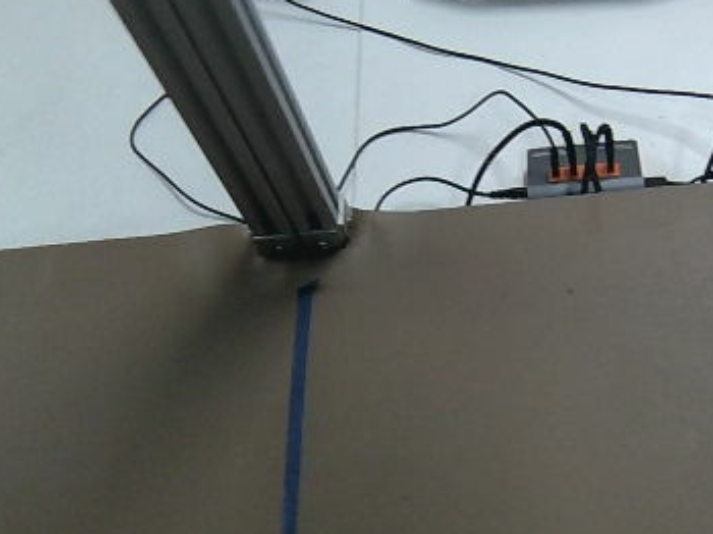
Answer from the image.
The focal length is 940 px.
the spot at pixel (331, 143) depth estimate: 0.87 m
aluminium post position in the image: (200, 43)
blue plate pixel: Can't see any blue plate
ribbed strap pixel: Not visible
